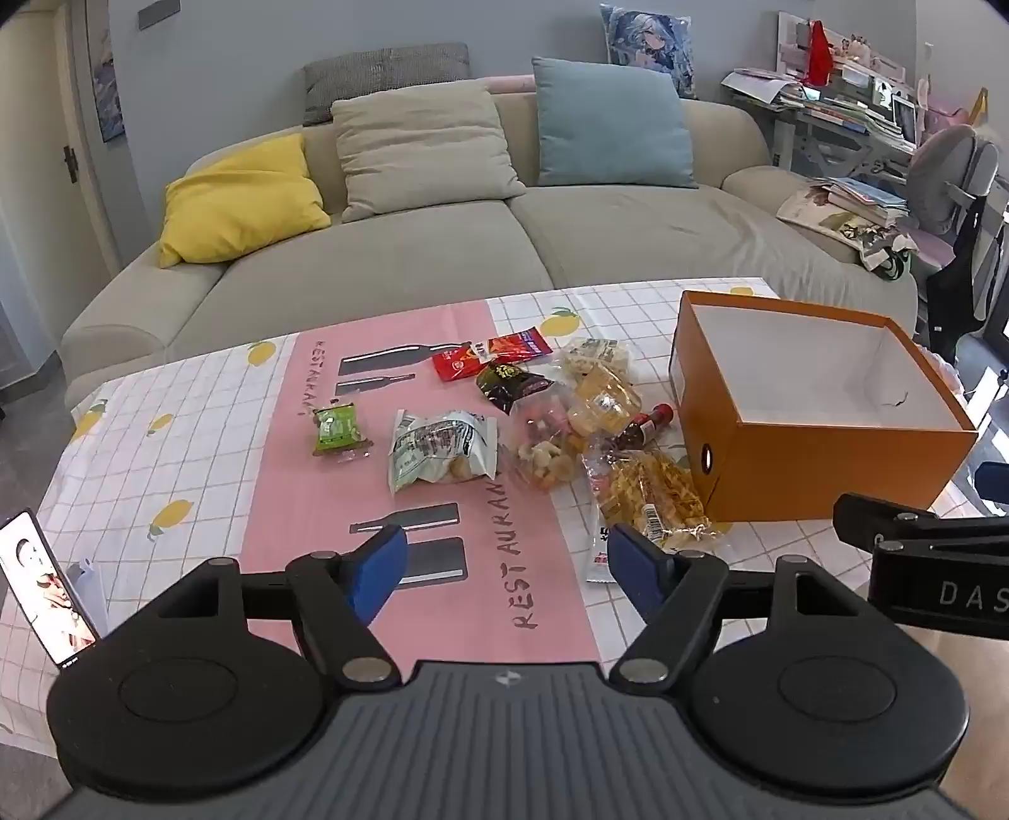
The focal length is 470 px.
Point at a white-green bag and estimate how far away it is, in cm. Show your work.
Pixel: (441, 451)
Endpoints: (389, 451), (497, 450)
Apparent size = √((497 − 389)² + (451 − 450)²) = 108 px
Actual size ≈ 9.9 cm
Distance from the camera = focal length × actual size / apparent size = 470 × 9.9 / 108 = 43.1 cm
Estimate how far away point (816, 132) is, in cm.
120.6
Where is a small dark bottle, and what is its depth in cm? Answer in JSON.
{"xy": [646, 425], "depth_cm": 43.6}
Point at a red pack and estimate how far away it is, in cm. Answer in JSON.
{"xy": [489, 357], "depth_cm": 55.5}
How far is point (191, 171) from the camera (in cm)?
102.0
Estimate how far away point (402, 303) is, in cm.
71.3
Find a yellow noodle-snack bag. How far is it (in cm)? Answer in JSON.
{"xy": [656, 499], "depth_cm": 35.3}
